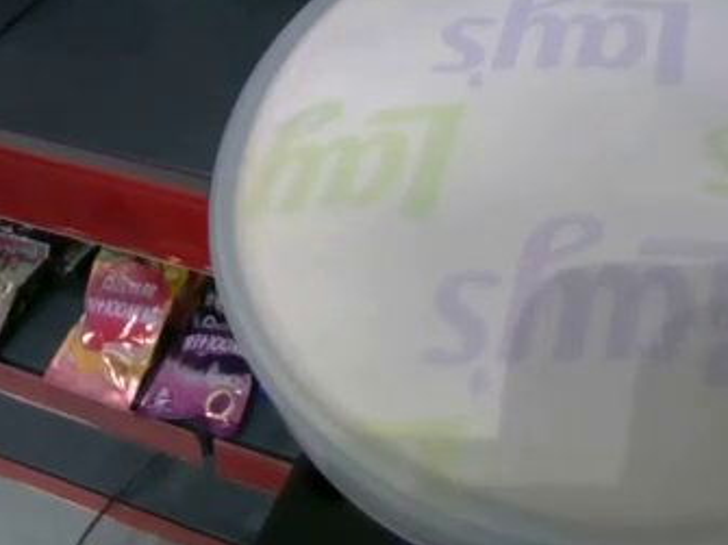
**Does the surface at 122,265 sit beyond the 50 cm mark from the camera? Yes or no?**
yes

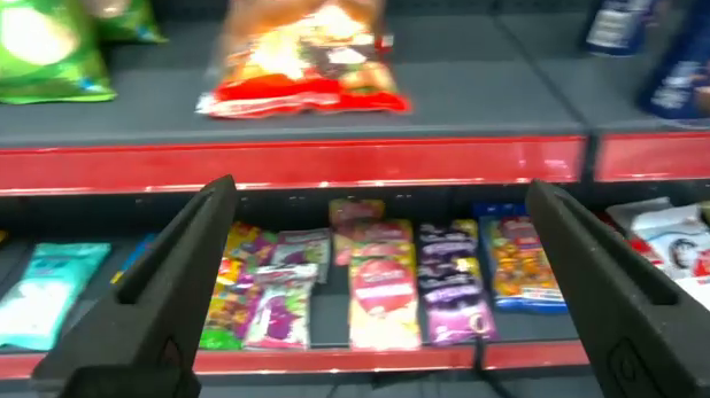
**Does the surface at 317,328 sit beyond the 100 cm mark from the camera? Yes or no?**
no

